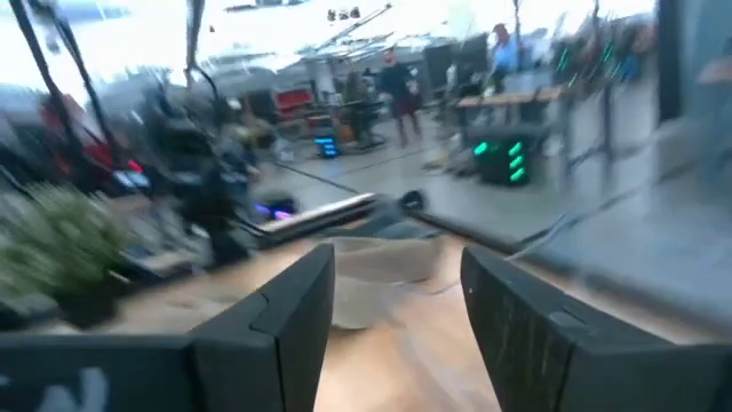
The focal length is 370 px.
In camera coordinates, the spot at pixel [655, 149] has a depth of 3.51 m.
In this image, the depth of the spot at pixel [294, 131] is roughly 4.51 m.
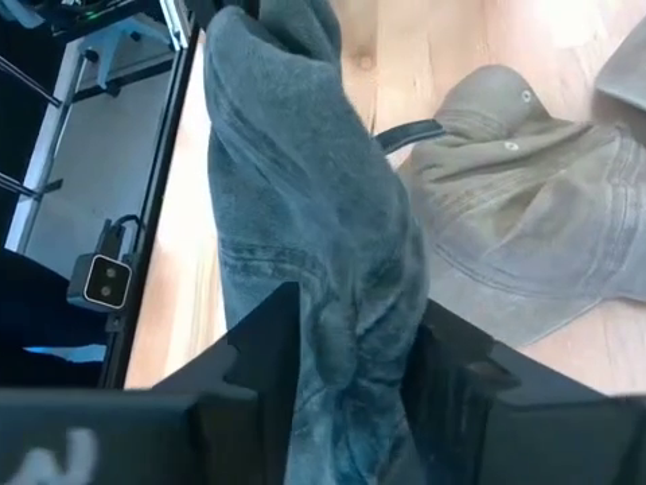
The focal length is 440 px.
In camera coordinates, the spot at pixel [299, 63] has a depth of 0.10 m.
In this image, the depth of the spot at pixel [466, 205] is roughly 0.27 m.
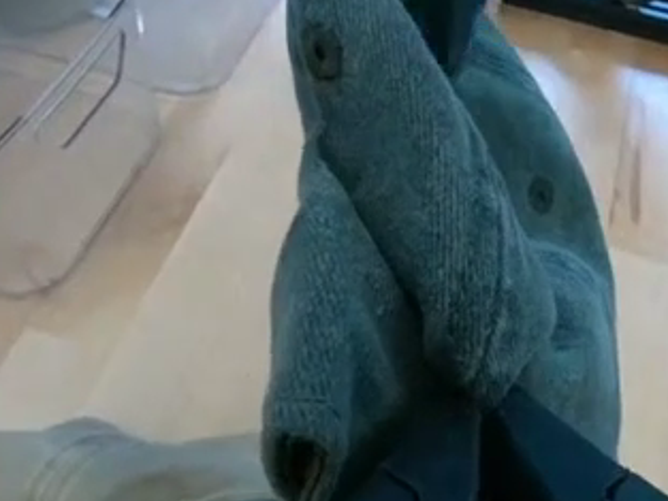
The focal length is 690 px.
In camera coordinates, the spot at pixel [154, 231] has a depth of 0.40 m.
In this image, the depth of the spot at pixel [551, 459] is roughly 0.07 m.
